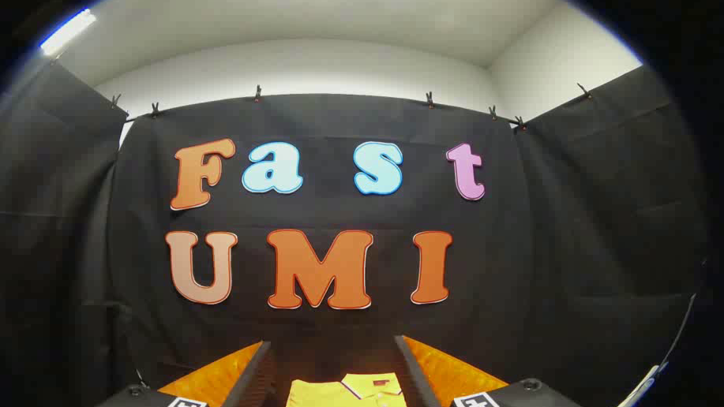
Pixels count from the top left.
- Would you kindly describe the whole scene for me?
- A wide-angle view shows black fabric hung with clips in front of white walls, with colourful letter cutouts arranged in two rows on it. Two gripper fingers with orange parts reach in from the bottom edge, and something yellow sits between them.
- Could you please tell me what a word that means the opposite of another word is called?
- A word that means the opposite of another is called an antonym.
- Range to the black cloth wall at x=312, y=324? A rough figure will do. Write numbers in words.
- Eighty-one centimetres
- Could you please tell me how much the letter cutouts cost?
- I'm sorry, but the photo doesn't show what the letter cutouts cost.
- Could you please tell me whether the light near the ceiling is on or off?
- The light at the upper left is on.
